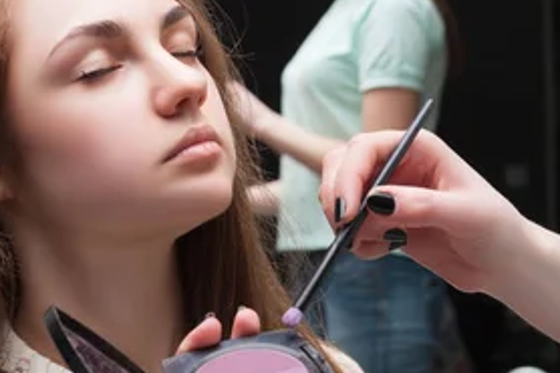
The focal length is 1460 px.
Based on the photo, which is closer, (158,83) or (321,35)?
(158,83)

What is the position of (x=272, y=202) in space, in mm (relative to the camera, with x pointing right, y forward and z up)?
(-9, 1975, -22)

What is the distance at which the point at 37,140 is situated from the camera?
3.71 ft

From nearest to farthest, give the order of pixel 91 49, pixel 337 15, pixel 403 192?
1. pixel 403 192
2. pixel 91 49
3. pixel 337 15

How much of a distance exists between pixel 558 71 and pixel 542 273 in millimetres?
1253

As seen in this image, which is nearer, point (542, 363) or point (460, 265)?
point (460, 265)

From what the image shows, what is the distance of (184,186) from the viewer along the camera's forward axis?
1098 millimetres

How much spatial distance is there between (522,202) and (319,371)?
1.41 meters

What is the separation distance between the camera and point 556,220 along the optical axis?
2.19 m

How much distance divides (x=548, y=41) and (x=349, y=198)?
51.2 inches

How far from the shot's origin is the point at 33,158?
3.75ft

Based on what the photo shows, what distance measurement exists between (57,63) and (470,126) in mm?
1124

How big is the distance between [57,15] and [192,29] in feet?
0.37

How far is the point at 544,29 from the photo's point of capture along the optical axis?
218 centimetres

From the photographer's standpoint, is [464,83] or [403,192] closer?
[403,192]

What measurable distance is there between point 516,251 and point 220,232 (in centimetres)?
34

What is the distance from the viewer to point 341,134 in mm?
2083

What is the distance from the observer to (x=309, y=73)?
2.08 metres

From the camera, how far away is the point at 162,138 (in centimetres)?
111

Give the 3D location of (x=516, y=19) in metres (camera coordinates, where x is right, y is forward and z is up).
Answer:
(0.35, 2.17, 0.25)

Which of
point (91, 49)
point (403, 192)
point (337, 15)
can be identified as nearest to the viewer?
point (403, 192)

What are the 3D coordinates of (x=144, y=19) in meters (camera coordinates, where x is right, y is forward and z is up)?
(-0.11, 1.14, 0.13)

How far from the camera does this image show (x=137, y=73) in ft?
3.68
